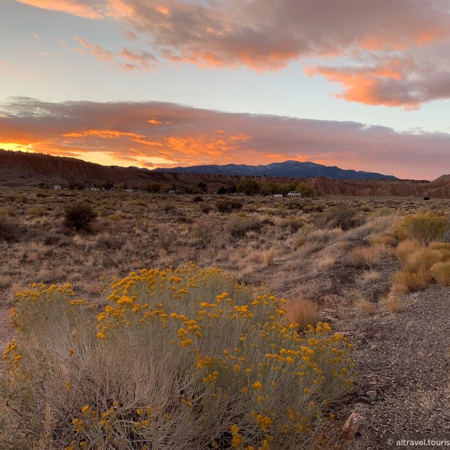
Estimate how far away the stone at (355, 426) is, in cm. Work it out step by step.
Edge pixels: (361, 415), (344, 440)
Real span ≈ 29.5 cm
Span in pixels = √((361 - 344)² + (440 - 415)²) = 30 px
Focal length ≈ 370 px
Distance = focal length · real span / span in pixels = 370 · 29.5 / 30 = 363.8 cm
